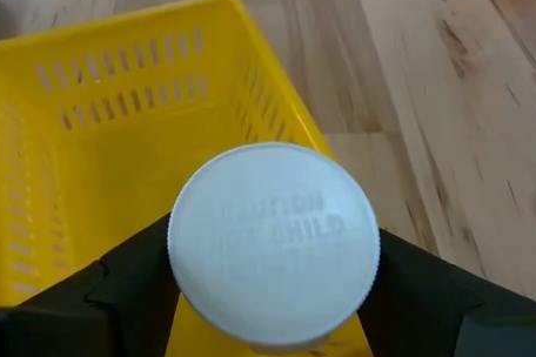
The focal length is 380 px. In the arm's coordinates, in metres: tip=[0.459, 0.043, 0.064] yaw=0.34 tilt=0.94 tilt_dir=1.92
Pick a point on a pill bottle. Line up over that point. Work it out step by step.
Pill bottle: at (274, 258)
Going straight down, the gripper lands at: (268, 235)
Offset right in the picture ≈ -0.001 m
Offset up in the picture ≈ -0.018 m
Picture right, in the arm's axes = (cos(yaw), sin(yaw)) = (cos(0.34), sin(0.34)) = (0.943, 0.333)
Picture up, in the arm's axes = (-sin(yaw), cos(yaw)) = (-0.333, 0.943)
Move = offset right · picture right + offset up · picture up = -0.001 · (0.943, 0.333) + (-0.018) · (-0.333, 0.943) = (0.005, -0.017) m
Goal = tip + move = (0.459, 0.043) + (0.005, -0.017) = (0.464, 0.026) m
Length of the move = √(0.005² + (-0.017)²) = 0.018 m
Already lined up (within 0.02 m)? 0.018 < 0.02, so yes
